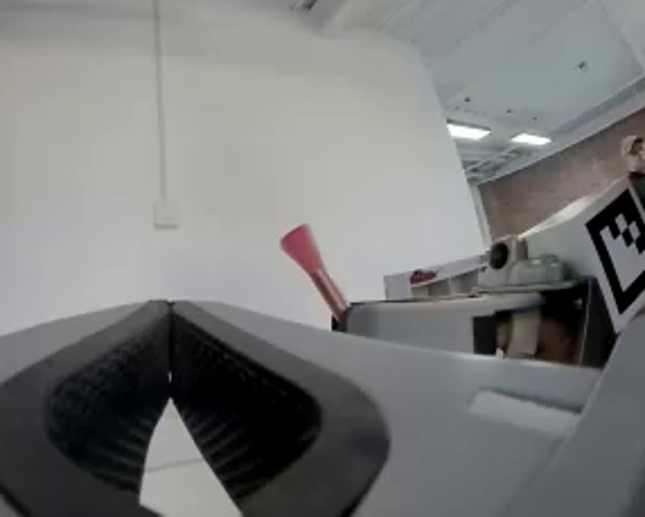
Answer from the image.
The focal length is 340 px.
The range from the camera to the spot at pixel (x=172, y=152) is 133.2 cm.
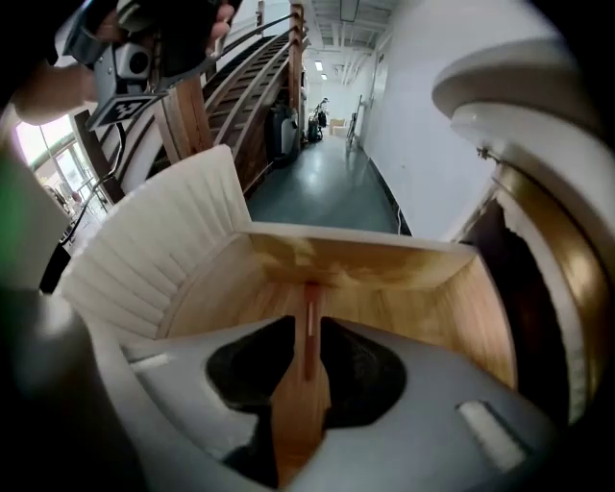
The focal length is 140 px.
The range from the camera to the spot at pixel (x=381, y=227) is 123.0 cm.
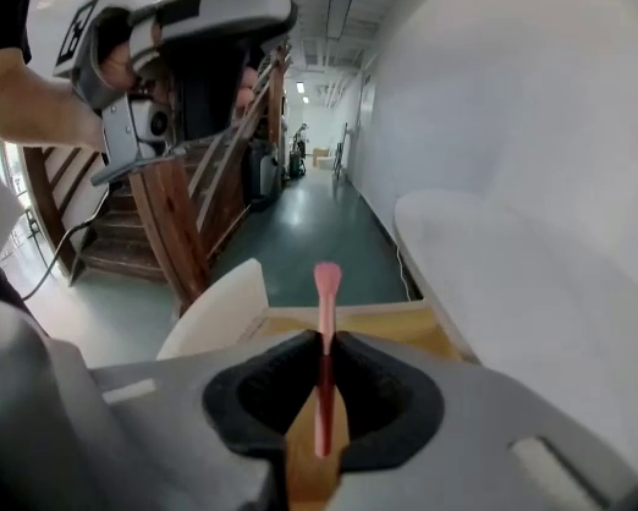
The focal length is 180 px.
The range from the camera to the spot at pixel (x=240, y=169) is 160.9 cm.
